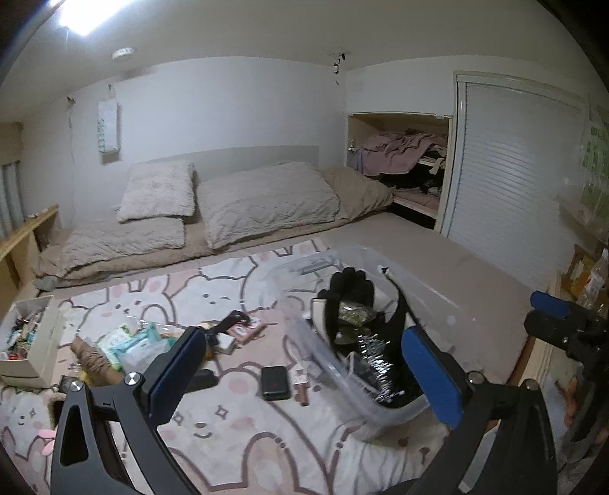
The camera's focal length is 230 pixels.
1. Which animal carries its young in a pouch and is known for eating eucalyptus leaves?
The koala carries its young in a pouch and eats eucalyptus leaves.
2. Distance between the bunny-print pink blanket at (228, 437) and the surface at (238, 215) please
(in cm)
85.7
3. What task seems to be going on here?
Small items laid out on a bed seem to be getting sorted or packed into a container.
4. What depth would a depth sensor at the camera report for the bunny-print pink blanket at (228, 437)? (in cm)
32.9
5. Which of these two is further from the camera: the surface at (423, 211), the surface at (437, 270)?
surface at (423, 211)
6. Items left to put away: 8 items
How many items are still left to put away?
There are 8 items left to put away.
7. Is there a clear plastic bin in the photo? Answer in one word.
Yes
8. the depth at the black glove at (348, 287)? (in cm)
55.7
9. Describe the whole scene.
A room with pale walls has a large bed area with cushions along the back and a printed cover in front. Assorted small items and an open see-through container sit on the cover. An open cupboard with folded fabric is in the back right, next to a closed white shutter or blind.
